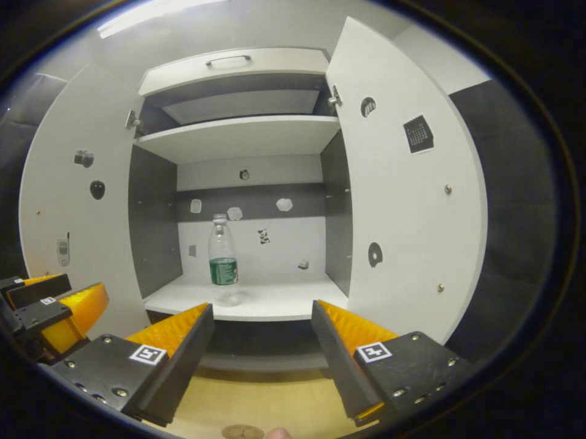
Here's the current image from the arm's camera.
point (356,121) camera depth = 11.5 inches
point (128,342) vs point (352,122) closest = point (128,342)
how much farther point (217,175) is than point (163,216) = 4.4 inches
measured distance point (352,122) to point (128,342) = 16.6 inches
point (203,362) distance to camera = 14.1 inches
point (284,170) depth estimate = 25.0 inches
straight-line distance point (284,170) to point (163,216) = 16.8 inches
